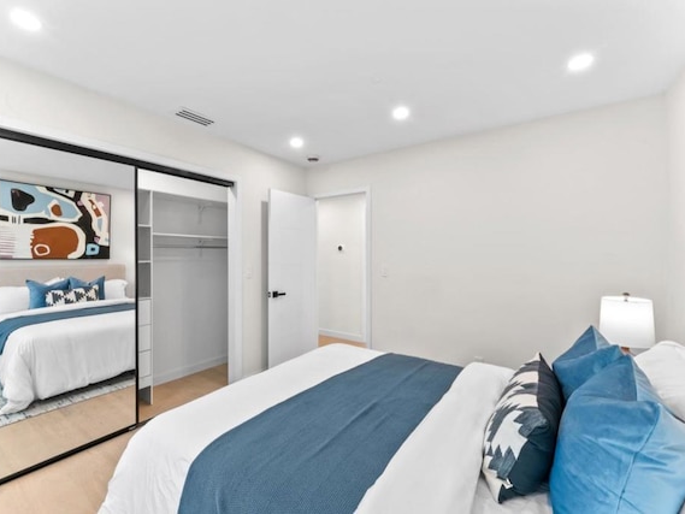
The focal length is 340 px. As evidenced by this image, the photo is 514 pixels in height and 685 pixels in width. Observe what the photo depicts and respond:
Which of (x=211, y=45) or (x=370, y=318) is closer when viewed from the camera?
(x=211, y=45)

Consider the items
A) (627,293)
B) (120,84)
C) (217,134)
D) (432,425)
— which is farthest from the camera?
(217,134)

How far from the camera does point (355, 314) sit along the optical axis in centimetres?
554

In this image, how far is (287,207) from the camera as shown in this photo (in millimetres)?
3824

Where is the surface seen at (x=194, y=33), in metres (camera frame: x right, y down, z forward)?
(-0.78, -1.17, 1.73)

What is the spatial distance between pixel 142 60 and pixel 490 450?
2.61 meters

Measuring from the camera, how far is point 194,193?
3236 mm

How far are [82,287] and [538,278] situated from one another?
3.54 meters

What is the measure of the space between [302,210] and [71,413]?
9.23ft

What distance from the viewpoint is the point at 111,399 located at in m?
2.53

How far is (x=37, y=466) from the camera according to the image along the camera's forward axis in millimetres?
2064

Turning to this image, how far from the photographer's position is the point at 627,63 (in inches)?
83.2

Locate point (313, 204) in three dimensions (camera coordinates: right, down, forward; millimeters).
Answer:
(-372, -669, 4249)

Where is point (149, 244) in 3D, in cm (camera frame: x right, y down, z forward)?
(-164, -10, 280)

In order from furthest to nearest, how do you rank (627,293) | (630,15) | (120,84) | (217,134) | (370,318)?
(370,318) → (217,134) → (627,293) → (120,84) → (630,15)

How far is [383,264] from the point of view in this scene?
3.75 m

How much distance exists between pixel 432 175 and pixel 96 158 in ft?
9.48

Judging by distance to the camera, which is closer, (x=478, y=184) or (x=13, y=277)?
(x=13, y=277)

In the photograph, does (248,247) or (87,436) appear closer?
(87,436)

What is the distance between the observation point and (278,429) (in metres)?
1.39

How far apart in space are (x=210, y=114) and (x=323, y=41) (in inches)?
51.5

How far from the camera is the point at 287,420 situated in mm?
1462

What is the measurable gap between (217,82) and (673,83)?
302 centimetres
